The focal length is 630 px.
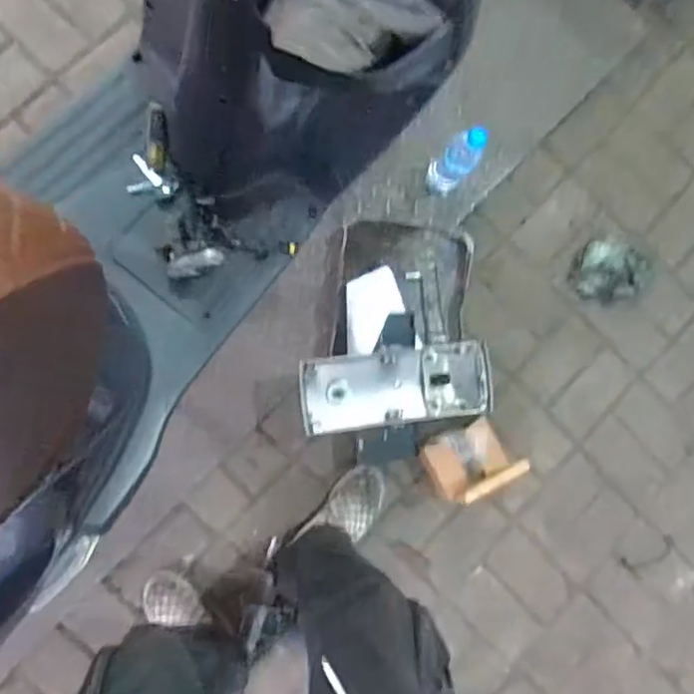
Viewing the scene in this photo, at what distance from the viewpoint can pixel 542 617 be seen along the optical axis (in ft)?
4.39

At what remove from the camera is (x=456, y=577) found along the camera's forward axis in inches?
51.10

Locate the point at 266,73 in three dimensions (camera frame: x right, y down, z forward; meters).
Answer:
(-0.111, -0.379, 0.868)

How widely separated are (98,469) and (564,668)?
3.669 feet

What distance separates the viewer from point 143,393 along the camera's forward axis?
2.848 feet

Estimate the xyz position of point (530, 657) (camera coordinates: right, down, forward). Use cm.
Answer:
(39.7, 67.0, 135.2)

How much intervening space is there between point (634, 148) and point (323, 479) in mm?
998

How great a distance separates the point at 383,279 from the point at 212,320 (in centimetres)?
36.7

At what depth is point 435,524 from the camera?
4.238 feet

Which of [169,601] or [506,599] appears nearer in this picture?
[169,601]

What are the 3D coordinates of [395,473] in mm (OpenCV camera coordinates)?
(98, 257, 1275)

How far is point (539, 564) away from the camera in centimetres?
133.7

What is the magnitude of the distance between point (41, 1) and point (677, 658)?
1.90 meters

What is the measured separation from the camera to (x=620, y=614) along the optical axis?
135.4cm

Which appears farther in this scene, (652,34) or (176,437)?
(652,34)

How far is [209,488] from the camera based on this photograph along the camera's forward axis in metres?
1.26

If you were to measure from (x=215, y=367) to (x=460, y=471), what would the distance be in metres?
0.53

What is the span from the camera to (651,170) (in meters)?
1.40

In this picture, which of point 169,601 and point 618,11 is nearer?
point 169,601

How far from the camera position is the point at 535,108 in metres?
1.36

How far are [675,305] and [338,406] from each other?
0.79 meters
